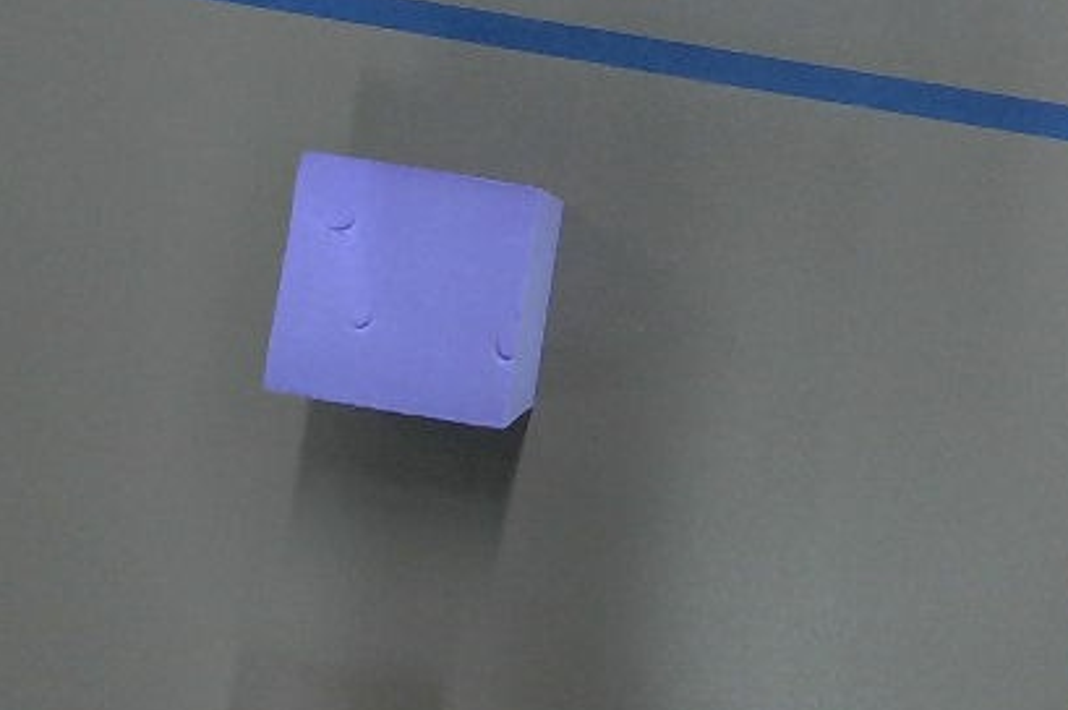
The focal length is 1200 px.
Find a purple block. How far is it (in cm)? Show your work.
Location: (416, 272)
Endpoints: (395, 411), (434, 169)
Size in the image = sqrt((434 - 395)^2 + (411 - 169)^2) = 245 px
Actual size ≈ 6.0 cm
Depth = focal length * actual size / size in the image = 1200 * 6.0 / 245 = 29.4 cm
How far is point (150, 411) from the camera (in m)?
0.360
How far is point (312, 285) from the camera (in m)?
0.297
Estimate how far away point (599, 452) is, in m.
0.352
